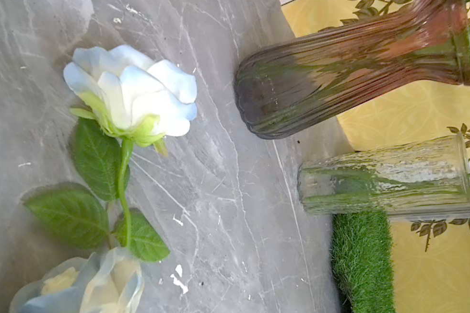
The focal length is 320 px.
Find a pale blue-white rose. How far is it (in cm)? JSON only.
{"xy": [137, 93], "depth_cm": 19.7}
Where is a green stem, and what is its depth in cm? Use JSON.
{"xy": [127, 143], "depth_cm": 22.7}
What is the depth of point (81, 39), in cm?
23.7
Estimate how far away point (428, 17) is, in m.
0.263
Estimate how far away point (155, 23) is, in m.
0.298
